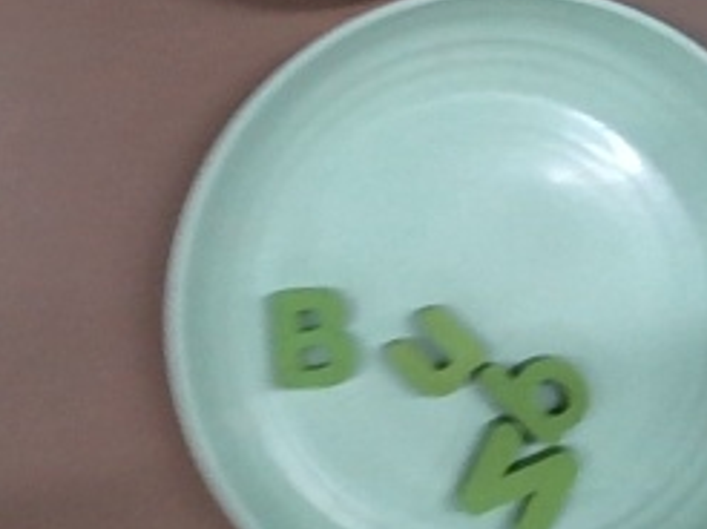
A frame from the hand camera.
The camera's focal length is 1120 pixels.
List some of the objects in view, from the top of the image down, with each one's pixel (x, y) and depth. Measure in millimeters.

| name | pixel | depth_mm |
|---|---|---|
| green letter | [311, 346] | 343 |
| green letter | [446, 355] | 348 |
| green letter | [544, 395] | 348 |

